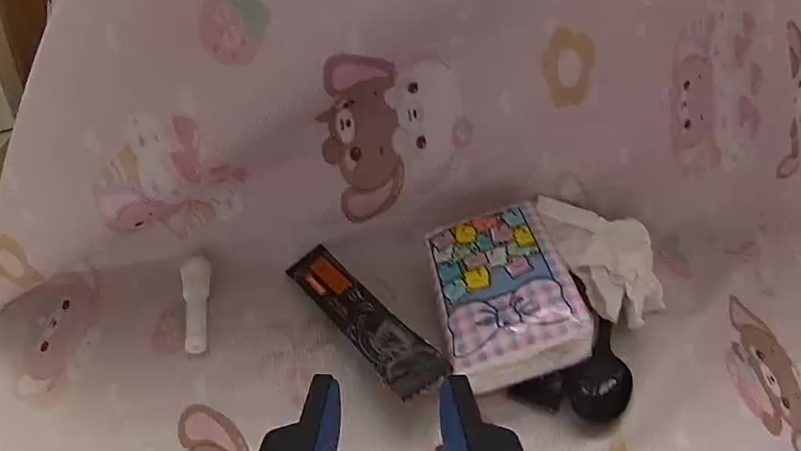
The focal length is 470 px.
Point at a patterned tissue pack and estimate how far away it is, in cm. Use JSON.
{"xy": [518, 321], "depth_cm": 16.0}
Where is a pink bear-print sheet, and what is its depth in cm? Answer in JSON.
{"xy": [314, 47], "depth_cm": 15.0}
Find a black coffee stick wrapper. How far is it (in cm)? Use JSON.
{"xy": [403, 358], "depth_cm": 16.3}
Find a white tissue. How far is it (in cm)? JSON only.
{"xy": [611, 255], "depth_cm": 19.8}
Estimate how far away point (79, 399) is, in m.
0.17
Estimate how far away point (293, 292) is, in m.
0.21
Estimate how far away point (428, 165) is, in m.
0.21
